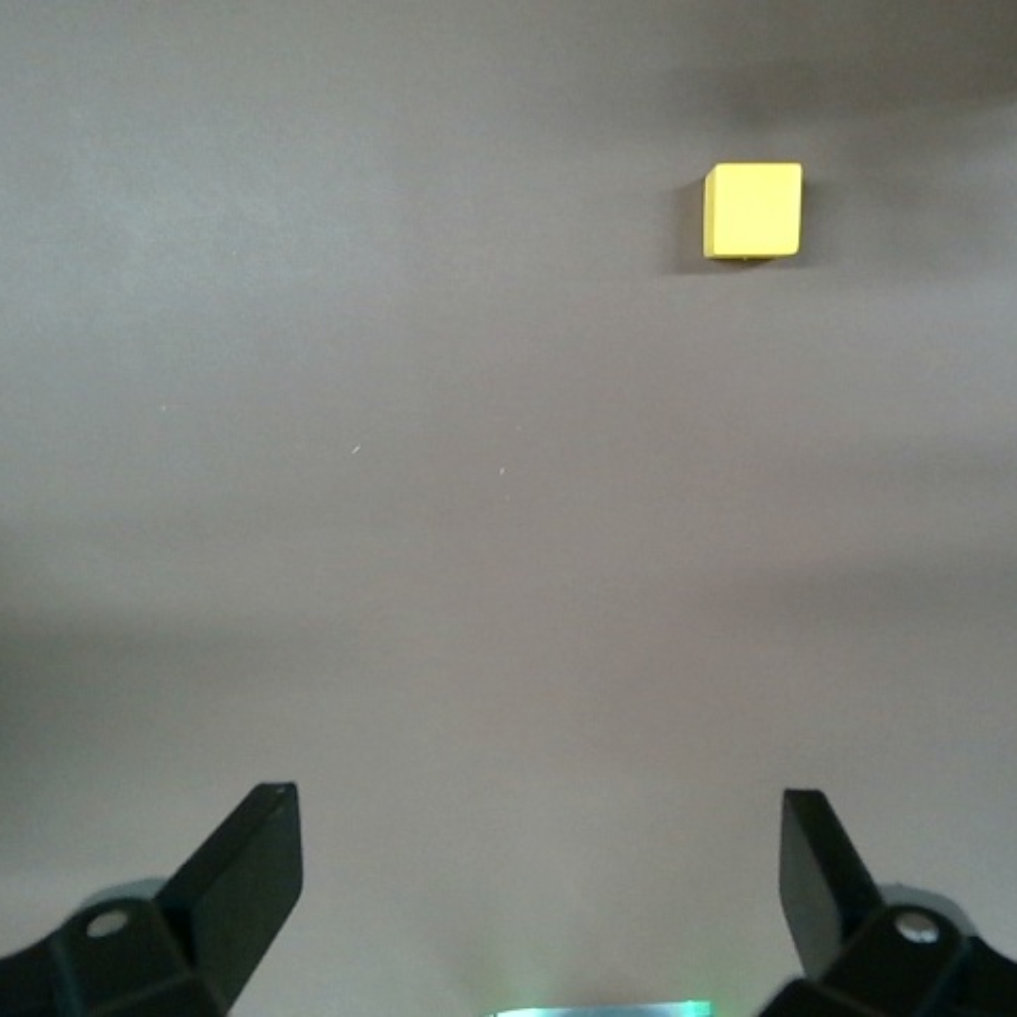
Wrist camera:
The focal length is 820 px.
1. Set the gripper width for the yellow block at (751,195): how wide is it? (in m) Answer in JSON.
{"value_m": 0.055}
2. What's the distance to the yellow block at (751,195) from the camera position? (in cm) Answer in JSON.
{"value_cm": 46.8}
